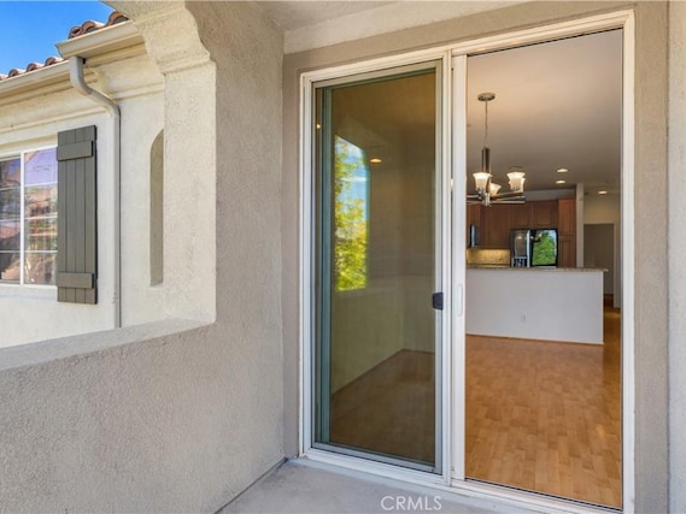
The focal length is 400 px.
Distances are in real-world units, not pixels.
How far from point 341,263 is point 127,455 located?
4.35ft

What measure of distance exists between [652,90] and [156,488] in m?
2.60

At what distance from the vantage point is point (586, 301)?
17.0ft

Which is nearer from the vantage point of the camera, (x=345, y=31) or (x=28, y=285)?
(x=345, y=31)

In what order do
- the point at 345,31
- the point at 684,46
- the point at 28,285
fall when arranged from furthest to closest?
the point at 28,285 → the point at 345,31 → the point at 684,46

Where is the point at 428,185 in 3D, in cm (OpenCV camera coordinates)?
(44, -37, 204)

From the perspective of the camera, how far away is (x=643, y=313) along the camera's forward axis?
5.40ft

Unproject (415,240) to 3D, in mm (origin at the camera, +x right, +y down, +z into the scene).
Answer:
(385, -90, 2098)

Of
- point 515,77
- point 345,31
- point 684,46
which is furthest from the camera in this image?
point 515,77

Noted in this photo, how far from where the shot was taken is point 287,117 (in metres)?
2.33

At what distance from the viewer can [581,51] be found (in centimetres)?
260

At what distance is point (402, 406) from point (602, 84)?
2.99m

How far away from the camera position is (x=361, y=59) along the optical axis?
2.15 m

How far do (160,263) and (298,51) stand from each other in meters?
1.80

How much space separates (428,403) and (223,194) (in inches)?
58.5

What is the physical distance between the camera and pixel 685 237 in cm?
156

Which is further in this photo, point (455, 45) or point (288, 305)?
point (288, 305)

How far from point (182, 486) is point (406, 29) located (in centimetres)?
240

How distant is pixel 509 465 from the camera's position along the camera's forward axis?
88.2 inches

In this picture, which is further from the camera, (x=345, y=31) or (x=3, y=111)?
(x=3, y=111)

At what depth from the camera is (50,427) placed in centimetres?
126

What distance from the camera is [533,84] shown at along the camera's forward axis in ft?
10.4

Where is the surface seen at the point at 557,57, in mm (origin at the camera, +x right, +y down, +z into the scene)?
(1489, -1388, 2708)
